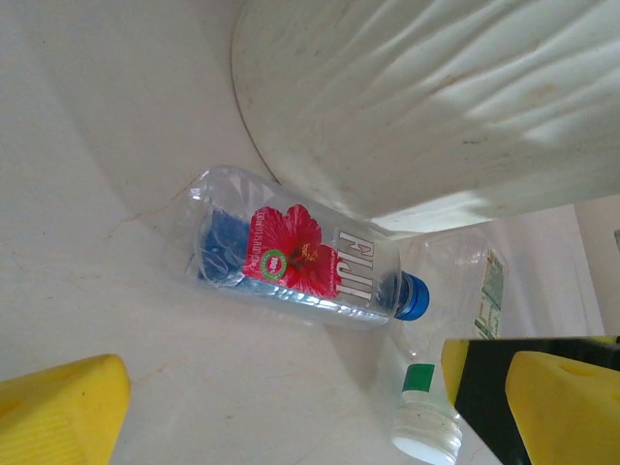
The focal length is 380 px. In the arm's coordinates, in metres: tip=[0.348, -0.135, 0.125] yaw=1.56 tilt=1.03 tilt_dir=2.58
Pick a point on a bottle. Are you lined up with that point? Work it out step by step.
Bottle: pixel (265, 242)
Where the gripper would land if lowered vertically: (157, 376)
Offset right in the image: about 0.022 m
Offset up in the image: about 0.055 m
Image right, in the arm's axes = (cos(yaw), sin(yaw)) = (cos(1.56), sin(1.56)) = (0.011, 1.000)
Image up, in the arm's axes = (-sin(yaw), cos(yaw)) = (-1.000, 0.011)
Move = offset right * image right + offset up * image up = 0.022 * (0.011, 1.000) + 0.055 * (-1.000, 0.011) = (-0.055, 0.023) m
New position = tip + move = (0.348, -0.135) + (-0.055, 0.023) = (0.293, -0.112) m
Distance to move = sqrt((-0.055)^2 + 0.023^2) = 0.060 m
Lined up (within 0.02 m)? 0.060 >= 0.02, so no
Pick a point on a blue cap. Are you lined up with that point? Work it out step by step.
Blue cap: pixel (414, 297)
Where the gripper would land if lowered vertically: (157, 376)
Offset right in the image: about 0.138 m
Offset up in the image: about 0.045 m
Image right, in the arm's axes = (cos(yaw), sin(yaw)) = (cos(1.56), sin(1.56)) = (0.011, 1.000)
Image up, in the arm's axes = (-sin(yaw), cos(yaw)) = (-1.000, 0.011)
Move = offset right * image right + offset up * image up = 0.138 * (0.011, 1.000) + 0.045 * (-1.000, 0.011) = (-0.043, 0.138) m
New position = tip + move = (0.348, -0.135) + (-0.043, 0.138) = (0.305, 0.003) m
Distance to move = sqrt((-0.043)^2 + 0.138^2) = 0.145 m
Lined up (within 0.02 m)? 0.145 >= 0.02, so no
